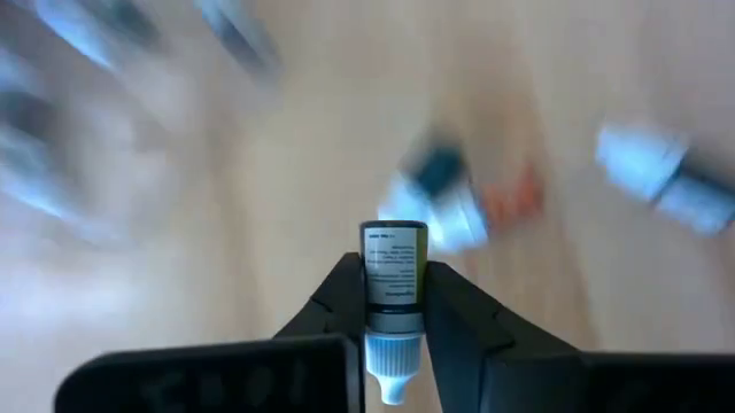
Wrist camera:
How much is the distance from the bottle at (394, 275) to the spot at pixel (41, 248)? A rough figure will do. About 22 centimeters, straight-line.
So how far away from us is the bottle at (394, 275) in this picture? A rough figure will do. Its depth is about 9 centimeters.
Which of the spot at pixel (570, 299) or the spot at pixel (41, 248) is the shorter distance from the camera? The spot at pixel (570, 299), by the look of it.
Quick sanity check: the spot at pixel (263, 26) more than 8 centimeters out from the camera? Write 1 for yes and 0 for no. 1
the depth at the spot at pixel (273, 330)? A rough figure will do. About 17 centimeters from the camera.
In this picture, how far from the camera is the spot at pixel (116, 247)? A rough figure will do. Close to 19 centimeters.
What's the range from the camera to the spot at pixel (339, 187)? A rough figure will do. Roughly 17 centimeters from the viewpoint.
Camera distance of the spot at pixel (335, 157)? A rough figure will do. Estimated at 17 centimeters.
